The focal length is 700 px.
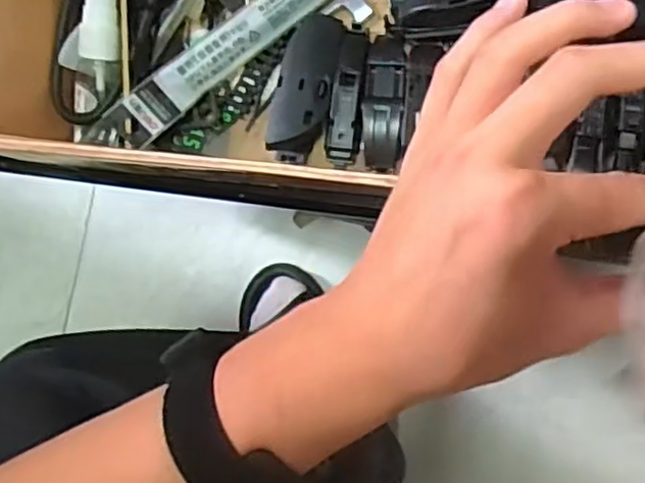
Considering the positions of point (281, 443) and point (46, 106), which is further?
point (46, 106)

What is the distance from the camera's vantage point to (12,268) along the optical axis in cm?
90.7

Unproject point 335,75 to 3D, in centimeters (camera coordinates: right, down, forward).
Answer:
(0.7, -8.9, 36.8)

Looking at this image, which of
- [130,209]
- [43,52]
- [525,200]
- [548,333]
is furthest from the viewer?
[130,209]

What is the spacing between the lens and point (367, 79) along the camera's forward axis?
1.207 feet

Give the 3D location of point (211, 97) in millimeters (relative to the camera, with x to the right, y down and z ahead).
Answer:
(-60, -80, 386)

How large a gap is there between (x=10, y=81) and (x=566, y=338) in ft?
0.942

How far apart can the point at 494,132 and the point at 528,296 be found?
53 mm

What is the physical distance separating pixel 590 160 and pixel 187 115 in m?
0.219

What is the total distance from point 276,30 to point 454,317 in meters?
0.226

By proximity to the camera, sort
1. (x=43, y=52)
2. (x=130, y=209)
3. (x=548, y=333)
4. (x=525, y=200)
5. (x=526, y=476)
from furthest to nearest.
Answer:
(x=130, y=209), (x=526, y=476), (x=43, y=52), (x=548, y=333), (x=525, y=200)

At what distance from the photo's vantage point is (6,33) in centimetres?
34.7

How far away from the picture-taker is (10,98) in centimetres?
35.6

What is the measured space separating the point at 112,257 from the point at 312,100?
0.598m

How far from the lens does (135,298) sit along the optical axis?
2.906 feet

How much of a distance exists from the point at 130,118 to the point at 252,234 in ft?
1.657

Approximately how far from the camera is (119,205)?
0.901 m

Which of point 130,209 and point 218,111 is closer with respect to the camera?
point 218,111

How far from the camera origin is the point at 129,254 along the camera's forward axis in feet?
2.936

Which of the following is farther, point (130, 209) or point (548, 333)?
point (130, 209)

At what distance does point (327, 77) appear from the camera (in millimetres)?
366

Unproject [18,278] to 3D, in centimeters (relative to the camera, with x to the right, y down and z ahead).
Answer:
(-36.6, 4.3, 90.4)

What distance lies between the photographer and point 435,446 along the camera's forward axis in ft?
2.622
